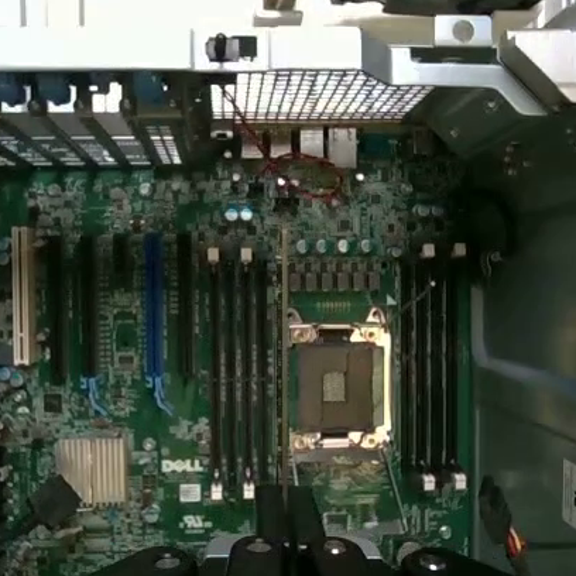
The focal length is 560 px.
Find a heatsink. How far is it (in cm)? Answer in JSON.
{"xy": [92, 468], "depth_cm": 35.8}
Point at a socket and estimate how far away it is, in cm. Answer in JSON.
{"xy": [336, 390], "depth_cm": 36.8}
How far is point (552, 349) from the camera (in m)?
0.283
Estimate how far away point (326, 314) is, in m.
0.369
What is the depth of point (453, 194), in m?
0.371
